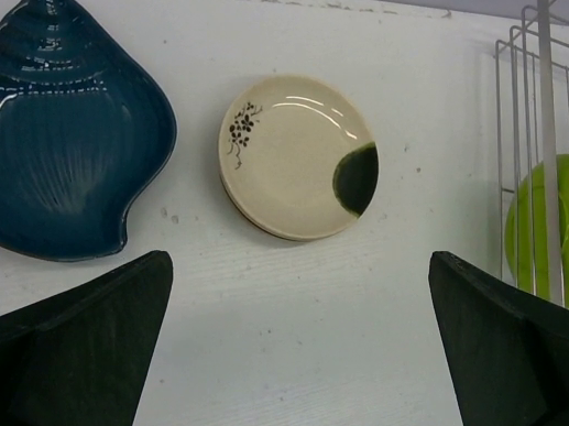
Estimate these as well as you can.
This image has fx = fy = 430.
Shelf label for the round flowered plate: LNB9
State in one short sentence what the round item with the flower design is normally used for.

It is normally used for serving or holding food.

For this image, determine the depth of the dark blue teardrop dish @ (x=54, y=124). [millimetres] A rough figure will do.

Around 315 mm

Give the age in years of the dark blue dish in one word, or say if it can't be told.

Unknown

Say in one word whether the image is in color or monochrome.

Color

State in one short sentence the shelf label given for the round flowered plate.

The shelf label for the plate is LNB9.

